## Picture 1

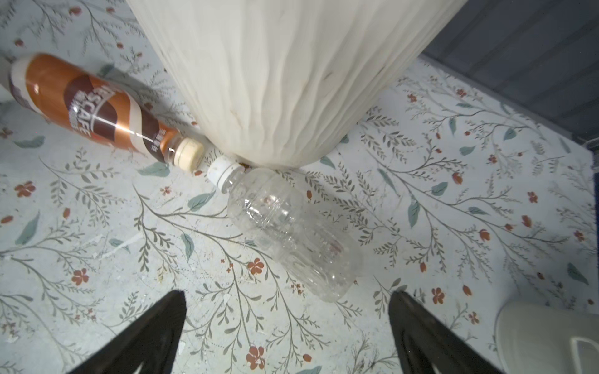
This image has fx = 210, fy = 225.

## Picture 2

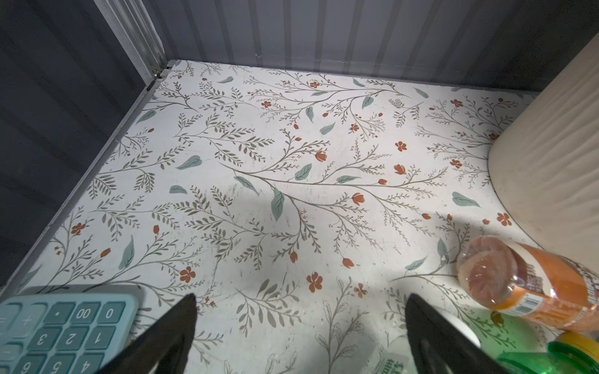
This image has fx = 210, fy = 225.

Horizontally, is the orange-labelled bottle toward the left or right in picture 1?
left
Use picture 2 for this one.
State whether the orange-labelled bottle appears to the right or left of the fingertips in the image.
right
